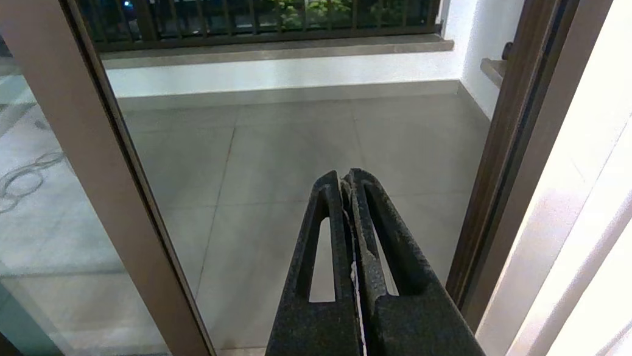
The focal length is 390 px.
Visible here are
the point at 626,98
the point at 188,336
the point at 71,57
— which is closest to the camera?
the point at 626,98

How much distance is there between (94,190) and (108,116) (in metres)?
0.14

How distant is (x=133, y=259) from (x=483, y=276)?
0.56 meters

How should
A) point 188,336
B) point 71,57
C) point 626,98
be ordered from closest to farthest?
point 626,98
point 71,57
point 188,336

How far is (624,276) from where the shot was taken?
36.2 centimetres

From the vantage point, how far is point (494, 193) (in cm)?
49.2

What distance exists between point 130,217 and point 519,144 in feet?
1.81

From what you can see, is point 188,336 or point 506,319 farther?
point 188,336

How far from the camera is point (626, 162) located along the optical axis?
0.33 metres

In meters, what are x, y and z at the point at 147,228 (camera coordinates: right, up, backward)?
(-0.271, -0.082, -0.614)

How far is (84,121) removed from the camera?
0.49 m

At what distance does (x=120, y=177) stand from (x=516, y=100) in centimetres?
52.1

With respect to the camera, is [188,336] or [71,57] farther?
[188,336]

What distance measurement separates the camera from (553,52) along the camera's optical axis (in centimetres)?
36.7

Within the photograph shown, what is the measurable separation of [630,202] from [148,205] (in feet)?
1.94

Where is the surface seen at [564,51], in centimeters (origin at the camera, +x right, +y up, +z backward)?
(22.6, 11.5, -35.8)

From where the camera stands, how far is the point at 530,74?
1.327 ft

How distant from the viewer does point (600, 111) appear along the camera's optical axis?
343 millimetres

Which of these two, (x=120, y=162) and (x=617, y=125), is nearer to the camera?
(x=617, y=125)

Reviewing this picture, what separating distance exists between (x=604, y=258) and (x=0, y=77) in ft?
2.29

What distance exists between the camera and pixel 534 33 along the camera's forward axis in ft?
1.28

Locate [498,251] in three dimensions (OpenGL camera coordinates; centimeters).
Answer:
(23.5, -9.5, -49.7)

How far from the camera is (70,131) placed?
50.4 centimetres
